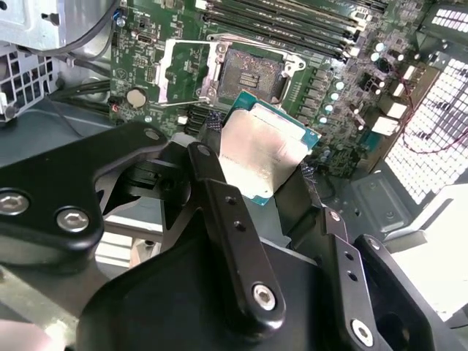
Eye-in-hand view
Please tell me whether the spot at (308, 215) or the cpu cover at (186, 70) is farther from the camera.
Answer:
The cpu cover at (186, 70) is the farther one.
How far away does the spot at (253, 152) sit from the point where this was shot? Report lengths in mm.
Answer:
It's about 144 mm away.
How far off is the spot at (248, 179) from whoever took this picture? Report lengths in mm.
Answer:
It's about 153 mm away.
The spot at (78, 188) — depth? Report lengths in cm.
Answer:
6.9 cm or so.
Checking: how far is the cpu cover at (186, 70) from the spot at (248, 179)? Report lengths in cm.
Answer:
Approximately 19.4 cm.
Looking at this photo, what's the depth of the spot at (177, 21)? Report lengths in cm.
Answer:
27.5 cm.
